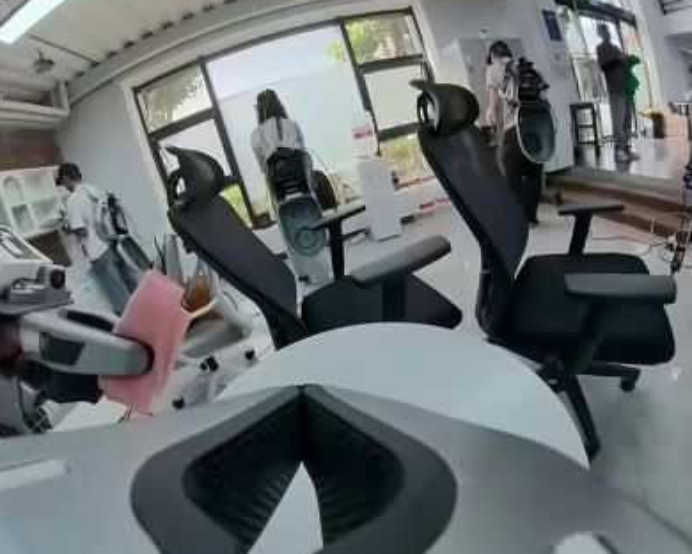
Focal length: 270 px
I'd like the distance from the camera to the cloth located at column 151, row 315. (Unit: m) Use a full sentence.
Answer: The cloth located at column 151, row 315 is at a depth of 0.16 meters.
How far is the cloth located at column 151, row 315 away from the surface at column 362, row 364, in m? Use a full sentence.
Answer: The segment joining the cloth located at column 151, row 315 and the surface at column 362, row 364 has a length of 0.33 meters.
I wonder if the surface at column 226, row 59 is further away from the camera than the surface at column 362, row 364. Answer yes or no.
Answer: Yes.
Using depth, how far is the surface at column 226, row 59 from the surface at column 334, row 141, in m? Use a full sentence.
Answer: The vector from the surface at column 226, row 59 to the surface at column 334, row 141 has a length of 1.70 meters.
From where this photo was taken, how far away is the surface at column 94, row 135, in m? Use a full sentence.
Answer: The distance from the camera to the surface at column 94, row 135 is 2.12 meters.
